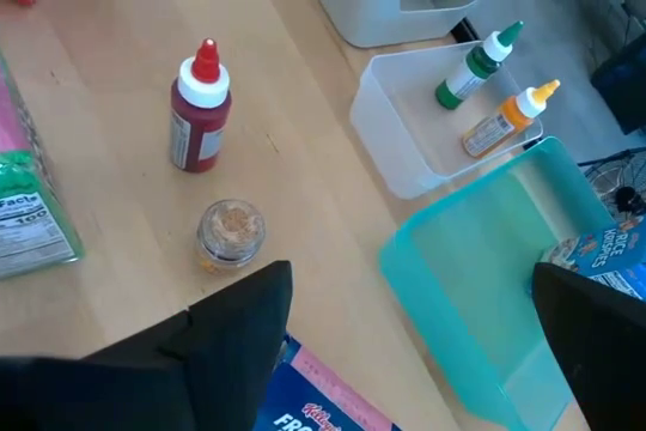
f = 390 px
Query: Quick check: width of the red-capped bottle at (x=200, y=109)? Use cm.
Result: 3.4 centimetres
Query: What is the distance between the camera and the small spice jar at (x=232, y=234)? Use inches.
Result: 9.3 inches
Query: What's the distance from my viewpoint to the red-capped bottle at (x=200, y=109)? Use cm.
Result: 23.2 centimetres
